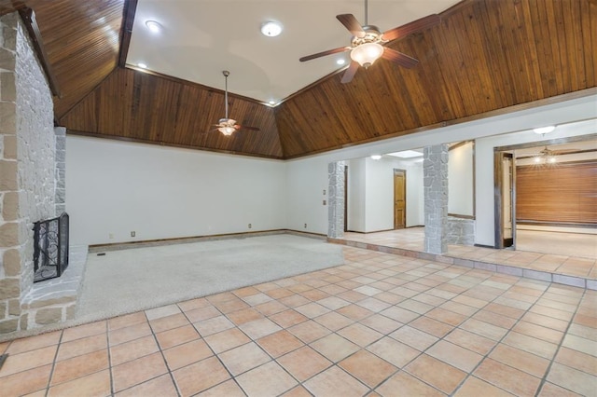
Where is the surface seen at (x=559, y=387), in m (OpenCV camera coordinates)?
(1.75, 1.27, 1.75)

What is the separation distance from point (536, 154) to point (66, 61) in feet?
39.4

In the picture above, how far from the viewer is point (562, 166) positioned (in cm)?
867

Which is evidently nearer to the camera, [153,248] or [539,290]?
[539,290]

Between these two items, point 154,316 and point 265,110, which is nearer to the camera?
point 154,316

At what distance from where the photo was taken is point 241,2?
3260mm

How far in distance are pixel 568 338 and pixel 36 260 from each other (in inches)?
217

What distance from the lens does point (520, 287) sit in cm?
369

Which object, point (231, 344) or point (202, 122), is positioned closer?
point (231, 344)

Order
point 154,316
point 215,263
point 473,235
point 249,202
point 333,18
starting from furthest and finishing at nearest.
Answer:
point 249,202
point 473,235
point 215,263
point 333,18
point 154,316

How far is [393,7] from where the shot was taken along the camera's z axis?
3.36 meters

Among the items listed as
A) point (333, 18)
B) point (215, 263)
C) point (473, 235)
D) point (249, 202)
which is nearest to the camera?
point (333, 18)

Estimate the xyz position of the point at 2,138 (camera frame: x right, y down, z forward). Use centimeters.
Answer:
(-256, -52, 226)

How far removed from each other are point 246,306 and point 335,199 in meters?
4.75

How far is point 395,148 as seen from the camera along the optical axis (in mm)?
5977

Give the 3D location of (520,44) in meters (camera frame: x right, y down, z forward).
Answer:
(2.98, -2.08, 3.51)

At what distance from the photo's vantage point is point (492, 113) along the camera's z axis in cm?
445

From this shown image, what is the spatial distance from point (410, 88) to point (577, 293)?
3885 millimetres

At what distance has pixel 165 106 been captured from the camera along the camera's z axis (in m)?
5.91

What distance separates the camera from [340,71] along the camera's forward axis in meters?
5.00

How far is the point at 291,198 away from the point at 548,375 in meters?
7.47

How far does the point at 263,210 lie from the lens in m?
8.56

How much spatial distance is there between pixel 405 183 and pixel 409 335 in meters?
8.23
